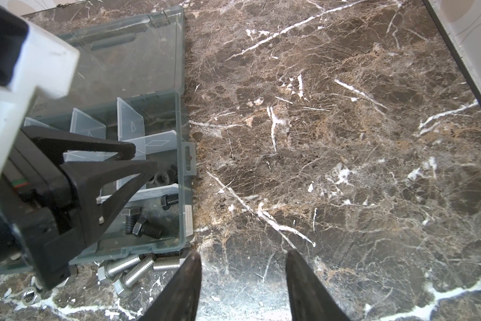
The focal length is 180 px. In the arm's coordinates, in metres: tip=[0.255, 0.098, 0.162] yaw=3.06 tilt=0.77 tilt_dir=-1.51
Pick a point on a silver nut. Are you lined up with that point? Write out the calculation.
Silver nut: at (29, 295)
Where the gripper would land if lowered straight down: (258, 234)
Gap right in the image ≈ -0.312 m
Gap up in the image ≈ -0.073 m
Image right, in the arm's axes = (cos(yaw), sin(yaw)) = (cos(3.06), sin(3.06)) = (-0.997, 0.082)
Image up, in the arm's axes = (-sin(yaw), cos(yaw)) = (-0.082, -0.997)
Move = gap right × image right + gap up × image up = -0.312 × (-0.997, 0.082) + (-0.073) × (-0.082, -0.997) = (0.317, 0.047) m
Goal = tip + move = (0.255, 0.098) + (0.317, 0.047) = (0.572, 0.145) m
Distance to move = √(0.317² + 0.047²) = 0.320 m
Lined up (within 0.02 m)? 0.320 ≥ 0.02, so no
